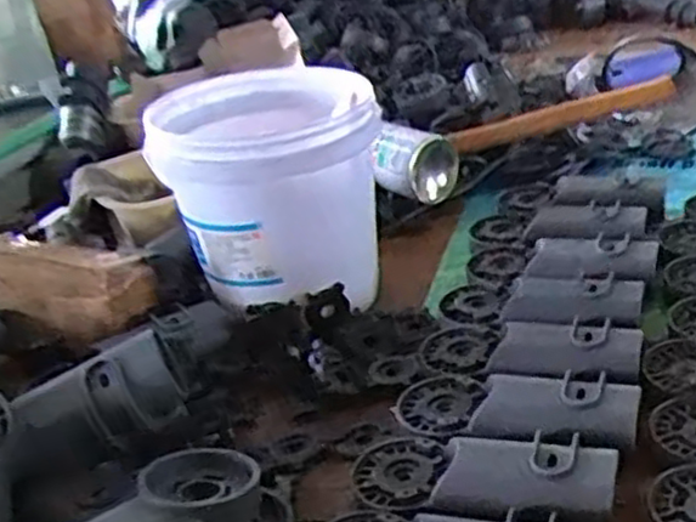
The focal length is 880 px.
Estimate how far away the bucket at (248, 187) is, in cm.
72.5
